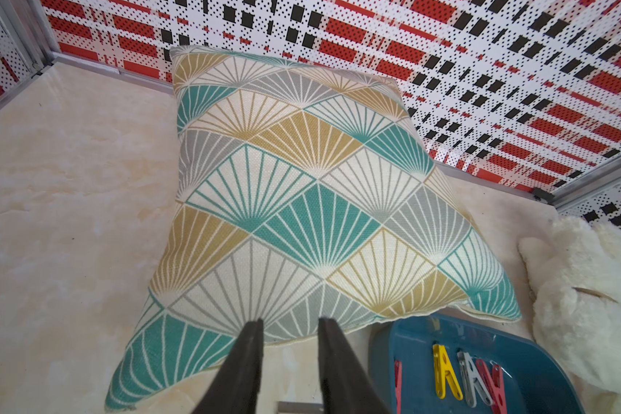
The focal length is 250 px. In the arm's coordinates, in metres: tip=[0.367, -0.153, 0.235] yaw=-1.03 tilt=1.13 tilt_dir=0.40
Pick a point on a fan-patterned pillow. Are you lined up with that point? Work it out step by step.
Fan-patterned pillow: at (294, 189)
Where the gripper would land if lowered vertically: (231, 368)
Offset right in the picture ~ 0.024 m
Offset up in the picture ~ 0.115 m
Picture right, in the arm's axes = (cos(yaw), sin(yaw)) = (cos(-1.03), sin(-1.03)) = (0.515, -0.857)
Picture up, in the arm's axes = (-sin(yaw), cos(yaw)) = (0.857, 0.515)
Move = offset right * picture right + offset up * picture up = 0.024 * (0.515, -0.857) + 0.115 * (0.857, 0.515) = (0.111, 0.039) m
Target = tip + move = (0.367, -0.153) + (0.111, 0.039) = (0.478, -0.114) m
Distance to move = sqrt(0.111**2 + 0.039**2) = 0.118 m
Lined up (within 0.02 m)? 0.118 >= 0.02, so no
